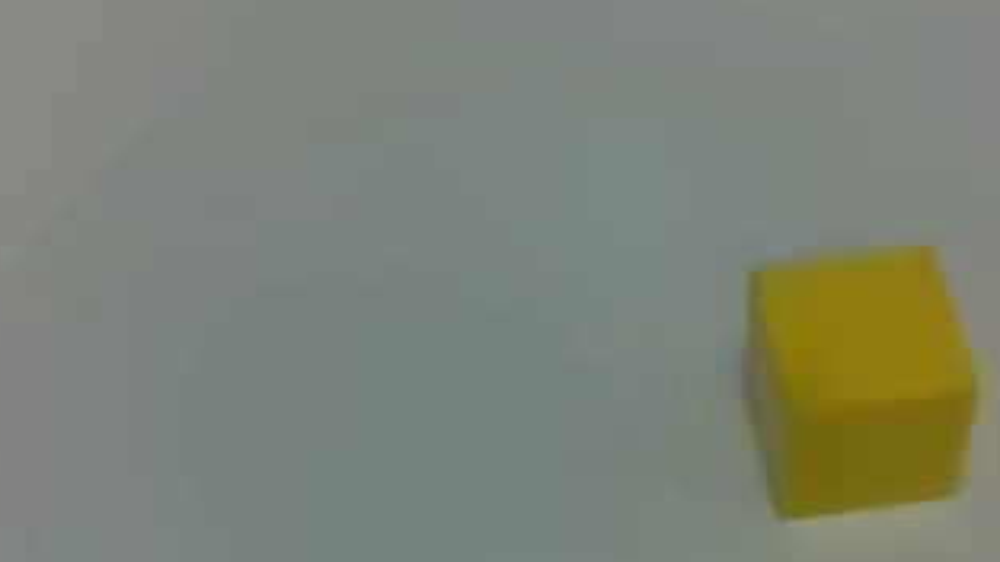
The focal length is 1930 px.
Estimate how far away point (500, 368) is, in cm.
44.4
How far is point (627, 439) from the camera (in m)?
0.433
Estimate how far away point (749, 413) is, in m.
0.437
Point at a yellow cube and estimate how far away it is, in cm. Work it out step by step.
Position in the image: (857, 346)
Opposite edges: (845, 258), (880, 505)
Span in pixels = √((880 − 845)² + (505 − 258)²) = 249 px
Real span ≈ 5.4 cm
Distance = focal length × real span ÷ span in pixels = 1930 × 5.4 ÷ 249 = 41.9 cm
